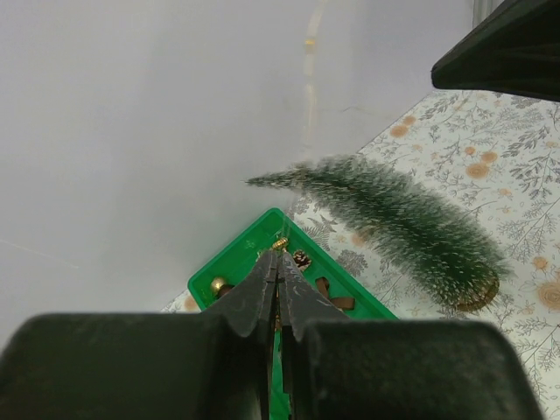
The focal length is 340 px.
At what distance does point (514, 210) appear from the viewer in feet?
1.965

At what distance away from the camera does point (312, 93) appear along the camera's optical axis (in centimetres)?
64.0

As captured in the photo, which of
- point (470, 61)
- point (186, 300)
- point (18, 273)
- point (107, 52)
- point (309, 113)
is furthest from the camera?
point (186, 300)

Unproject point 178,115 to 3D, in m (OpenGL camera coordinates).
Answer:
(-0.159, 0.150, -0.525)

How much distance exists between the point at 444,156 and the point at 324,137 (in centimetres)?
25.6

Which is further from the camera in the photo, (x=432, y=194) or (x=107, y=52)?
(x=432, y=194)

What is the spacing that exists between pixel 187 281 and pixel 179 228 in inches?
6.11

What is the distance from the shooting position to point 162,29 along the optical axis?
446mm

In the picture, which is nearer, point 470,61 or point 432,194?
point 470,61

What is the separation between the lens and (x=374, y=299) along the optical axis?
54.2 centimetres

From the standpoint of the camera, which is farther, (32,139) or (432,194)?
(432,194)

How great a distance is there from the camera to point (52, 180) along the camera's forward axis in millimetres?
479

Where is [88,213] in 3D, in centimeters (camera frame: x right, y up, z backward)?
(-30.5, 0.0, -53.7)

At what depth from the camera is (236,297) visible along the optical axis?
0.091m

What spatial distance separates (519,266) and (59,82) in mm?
717

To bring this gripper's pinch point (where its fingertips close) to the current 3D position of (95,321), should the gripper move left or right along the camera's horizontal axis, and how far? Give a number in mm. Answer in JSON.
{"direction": "left", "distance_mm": 17}

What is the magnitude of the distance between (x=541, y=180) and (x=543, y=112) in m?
0.176

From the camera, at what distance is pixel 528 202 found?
59.8cm

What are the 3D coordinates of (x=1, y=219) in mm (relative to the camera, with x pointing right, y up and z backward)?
(-392, -8, -472)

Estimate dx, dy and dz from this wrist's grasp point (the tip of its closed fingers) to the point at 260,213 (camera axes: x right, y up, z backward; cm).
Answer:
(-4.4, 2.0, -60.1)

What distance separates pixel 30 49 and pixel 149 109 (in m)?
0.149

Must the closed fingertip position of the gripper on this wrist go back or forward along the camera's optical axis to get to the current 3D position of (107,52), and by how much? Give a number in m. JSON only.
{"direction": "forward", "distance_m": 0.279}

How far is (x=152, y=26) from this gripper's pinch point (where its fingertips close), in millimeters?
425

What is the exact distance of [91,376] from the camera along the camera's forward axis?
3.0cm

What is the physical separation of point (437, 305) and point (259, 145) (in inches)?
16.35

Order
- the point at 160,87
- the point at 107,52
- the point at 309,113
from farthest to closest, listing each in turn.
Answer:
1. the point at 309,113
2. the point at 160,87
3. the point at 107,52

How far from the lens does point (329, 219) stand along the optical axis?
28.91 inches
